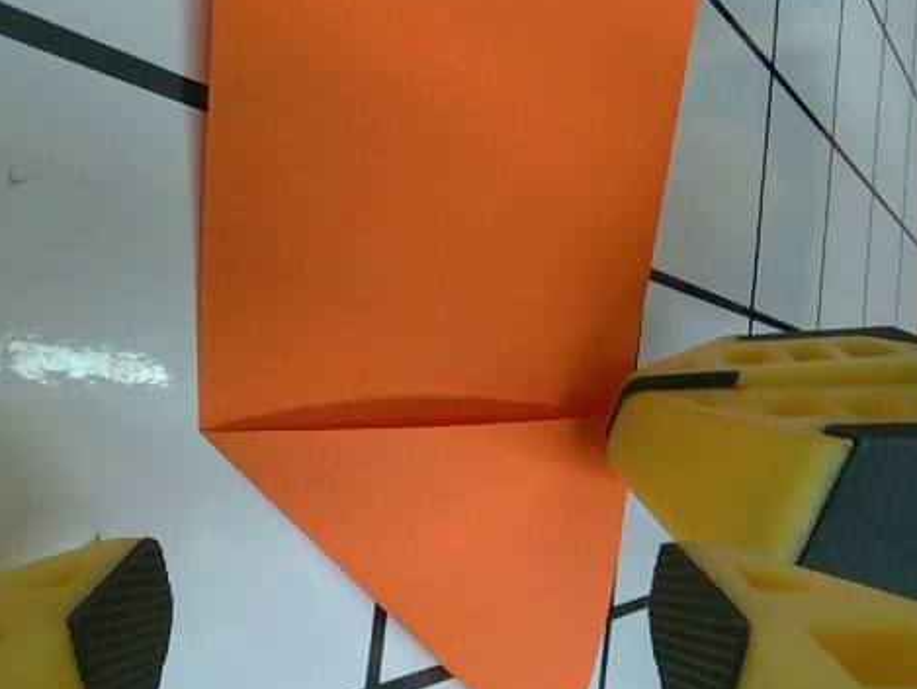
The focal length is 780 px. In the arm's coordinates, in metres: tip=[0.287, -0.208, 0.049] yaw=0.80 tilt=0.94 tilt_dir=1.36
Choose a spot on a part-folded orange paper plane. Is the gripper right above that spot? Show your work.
Part-folded orange paper plane: at (452, 34)
Where the gripper would land: (212, 510)
Offset right in the picture ≈ 0.038 m
Offset up in the picture ≈ 0.079 m
Picture right, in the arm's axes = (cos(yaw), sin(yaw)) = (cos(0.80), sin(0.80)) = (0.697, 0.717)
Picture up, in the arm's axes = (-sin(yaw), cos(yaw)) = (-0.717, 0.697)
Move = offset right * picture right + offset up * picture up = 0.038 * (0.697, 0.717) + 0.079 * (-0.717, 0.697) = (-0.030, 0.082) m
New position = tip + move = (0.287, -0.208) + (-0.030, 0.082) = (0.257, -0.126) m
Distance to move = sqrt((-0.030)^2 + 0.082^2) = 0.087 m
Lined up (within 0.02 m)? 0.087 >= 0.02, so no
